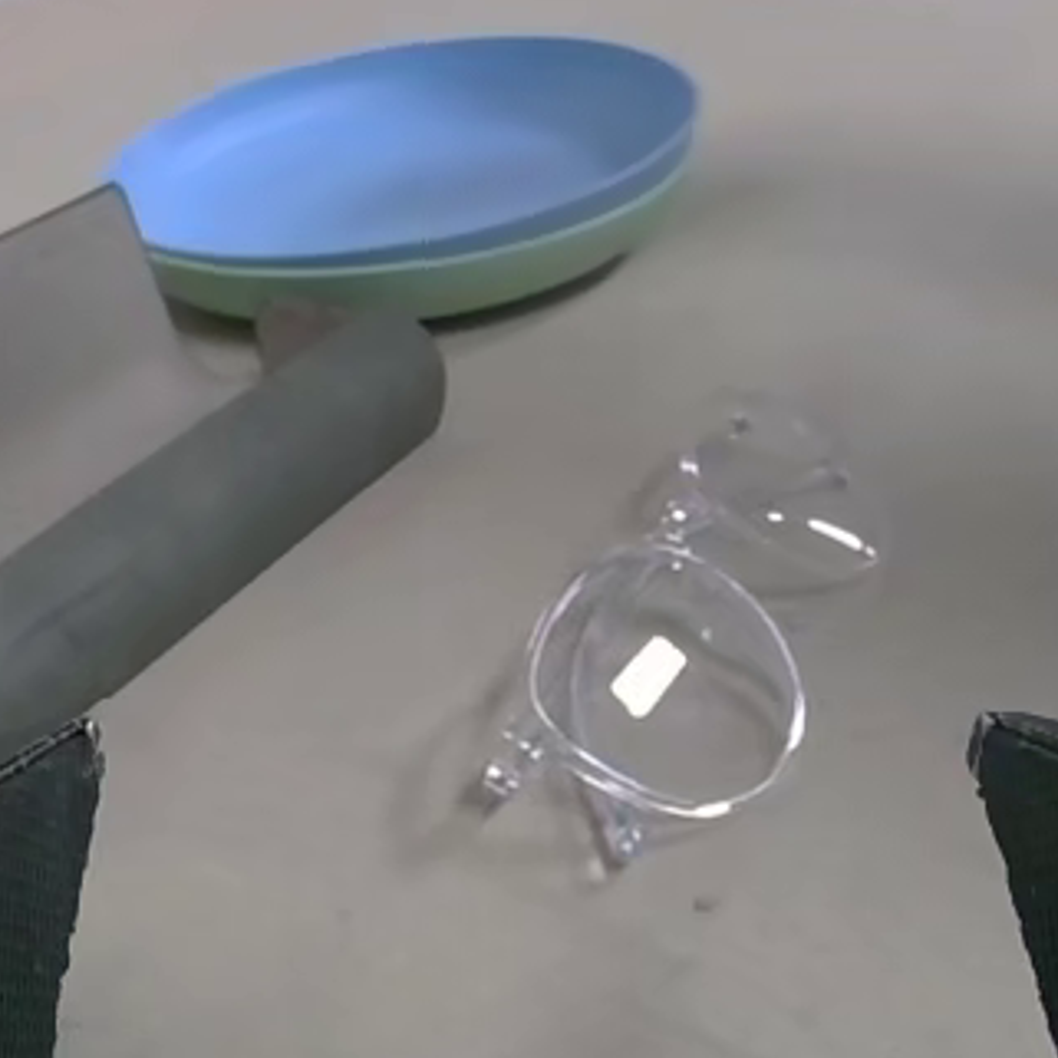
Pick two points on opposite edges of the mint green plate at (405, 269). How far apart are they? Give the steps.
Real size ≈ 13.1 cm
Edges: (190, 303), (649, 231)
Apparent size = √((649 − 190)² + (303 − 231)²) = 465 px
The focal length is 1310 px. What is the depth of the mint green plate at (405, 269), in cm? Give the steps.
Depth = focal length × real size / apparent size = 1310 × 13.1 / 465 = 36.9 cm
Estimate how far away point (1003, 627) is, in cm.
23.1
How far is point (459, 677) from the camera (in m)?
0.24
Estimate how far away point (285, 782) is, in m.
0.22
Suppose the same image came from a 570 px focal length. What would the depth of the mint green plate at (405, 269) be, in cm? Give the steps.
Depth = focal length × real size / apparent size = 570 × 13.1 / 465 = 16.1 cm
